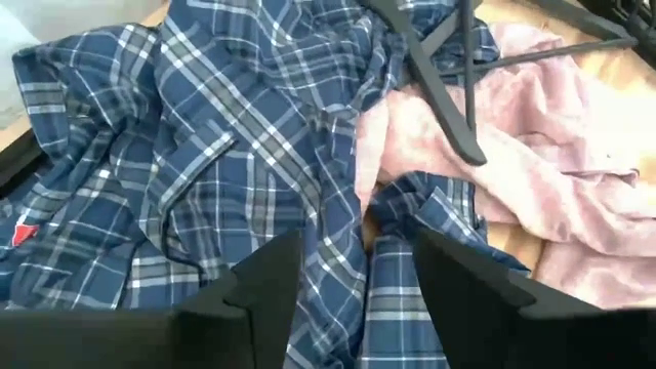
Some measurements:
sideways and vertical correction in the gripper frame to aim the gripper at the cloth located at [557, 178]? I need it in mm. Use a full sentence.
The alignment correction needed for the cloth located at [557, 178] in the end effector's frame is 232 millimetres to the right and 56 millimetres down.

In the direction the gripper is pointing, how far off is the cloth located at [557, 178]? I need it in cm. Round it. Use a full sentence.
The cloth located at [557, 178] lies ahead of the gripper tips, along the gripper axis, by 24 centimetres.

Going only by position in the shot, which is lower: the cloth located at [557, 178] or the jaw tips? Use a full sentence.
The jaw tips are lower in the shot.

